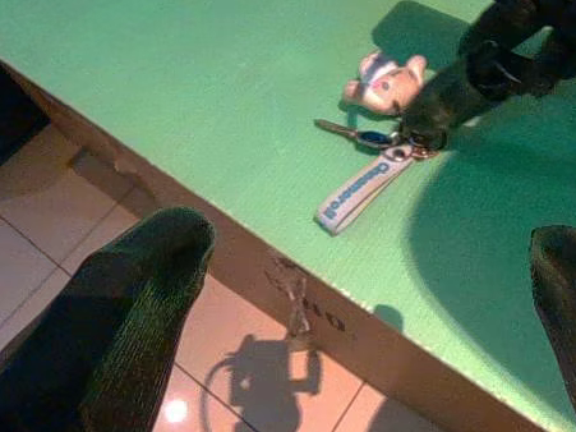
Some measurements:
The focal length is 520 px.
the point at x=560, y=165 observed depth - 256 millimeters
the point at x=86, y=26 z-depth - 341 millimeters
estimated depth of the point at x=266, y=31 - 320 millimeters
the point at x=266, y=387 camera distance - 758 millimeters
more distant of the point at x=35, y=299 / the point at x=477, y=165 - the point at x=35, y=299
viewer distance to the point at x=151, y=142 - 290 millimeters
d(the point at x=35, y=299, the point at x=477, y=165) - 794 millimeters
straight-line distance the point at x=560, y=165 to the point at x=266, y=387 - 596 millimeters
